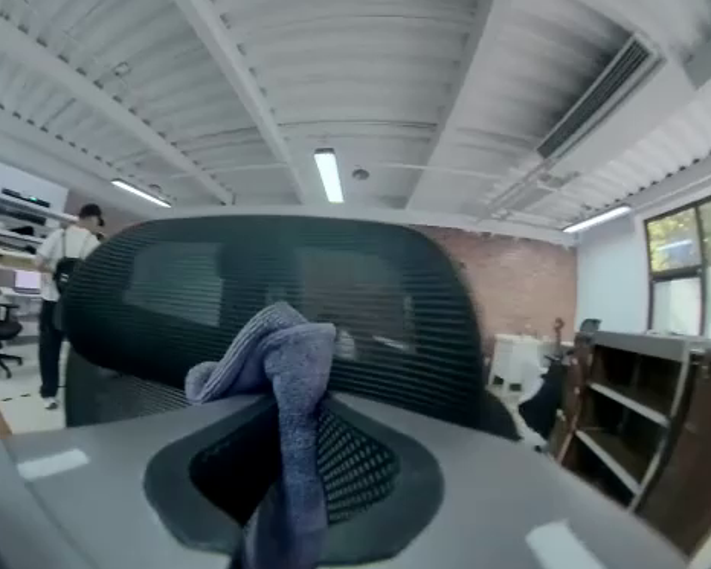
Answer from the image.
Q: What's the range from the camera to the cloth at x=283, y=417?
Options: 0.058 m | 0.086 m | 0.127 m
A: 0.086 m
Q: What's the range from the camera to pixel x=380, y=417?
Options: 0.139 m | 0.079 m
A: 0.079 m
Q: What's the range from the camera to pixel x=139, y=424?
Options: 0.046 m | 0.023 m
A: 0.046 m
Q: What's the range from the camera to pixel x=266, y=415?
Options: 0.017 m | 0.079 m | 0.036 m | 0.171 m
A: 0.079 m
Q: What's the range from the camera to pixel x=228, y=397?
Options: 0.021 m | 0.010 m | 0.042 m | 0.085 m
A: 0.085 m
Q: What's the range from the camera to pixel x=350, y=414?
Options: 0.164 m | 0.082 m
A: 0.082 m
